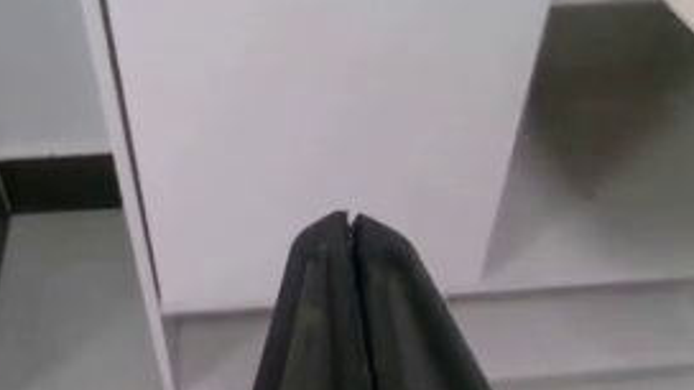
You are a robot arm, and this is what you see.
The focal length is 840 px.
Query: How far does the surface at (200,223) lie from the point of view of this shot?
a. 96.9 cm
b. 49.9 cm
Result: b.
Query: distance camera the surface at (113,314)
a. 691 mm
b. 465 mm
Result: a.
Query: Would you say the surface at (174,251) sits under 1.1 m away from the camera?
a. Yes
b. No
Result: a.
